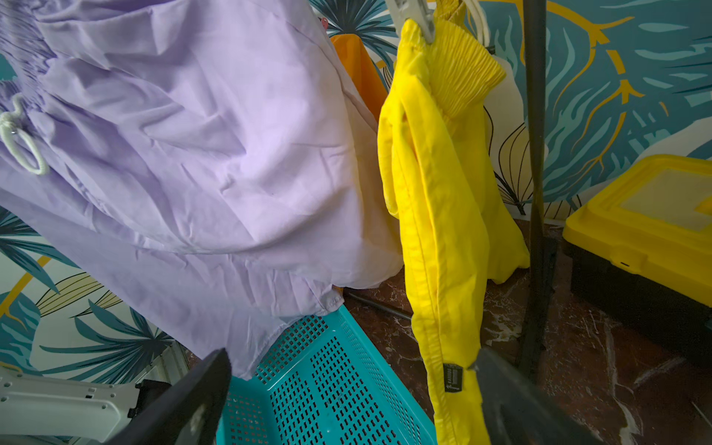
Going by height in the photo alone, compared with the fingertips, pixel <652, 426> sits lower.
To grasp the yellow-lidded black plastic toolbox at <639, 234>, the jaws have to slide right.
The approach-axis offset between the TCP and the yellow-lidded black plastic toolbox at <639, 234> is 0.194 meters.
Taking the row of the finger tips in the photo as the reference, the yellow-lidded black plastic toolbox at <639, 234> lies above it.
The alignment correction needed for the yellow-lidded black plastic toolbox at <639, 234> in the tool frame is 0.336 meters to the right and 0.057 meters down.
